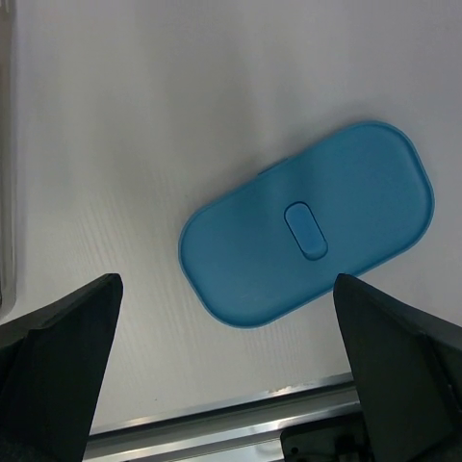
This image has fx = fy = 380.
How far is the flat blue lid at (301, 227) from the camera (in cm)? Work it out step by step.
Actual size ≈ 18.7 cm
Endpoints: (192, 286), (421, 164)
Size in pixels = sqrt((421 - 192)^2 + (286 - 164)^2) = 259 px
Depth = focal length * actual size / size in pixels = 380 * 18.7 / 259 = 27.4 cm
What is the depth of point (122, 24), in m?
0.25
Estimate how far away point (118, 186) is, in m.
0.28
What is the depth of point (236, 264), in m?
0.28
